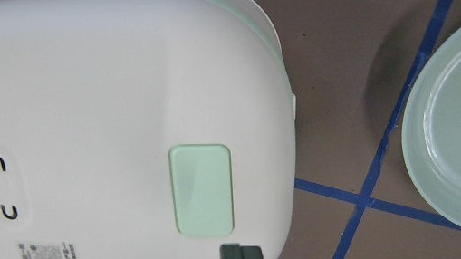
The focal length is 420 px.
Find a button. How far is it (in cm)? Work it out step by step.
Pixel: (200, 167)
Endpoints: (173, 192), (231, 189)
Size in pixels = √((231 − 173)² + (192 − 189)²) = 58 px
True size ≈ 2.5 cm
Distance = focal length × true size / size in pixels = 420 × 2.5 / 58 = 18.1 cm
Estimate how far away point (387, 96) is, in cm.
33.7
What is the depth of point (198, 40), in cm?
16.4
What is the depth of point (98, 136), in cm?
17.6
